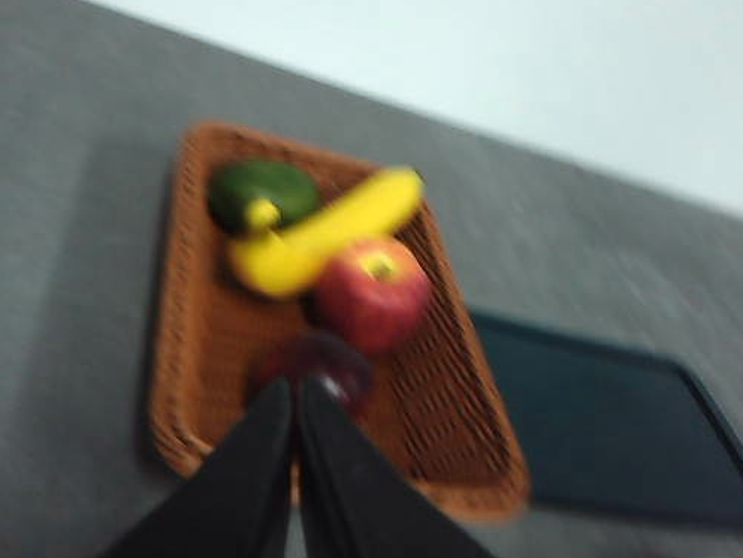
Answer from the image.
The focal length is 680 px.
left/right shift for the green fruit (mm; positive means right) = -23
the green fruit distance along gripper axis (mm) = 339
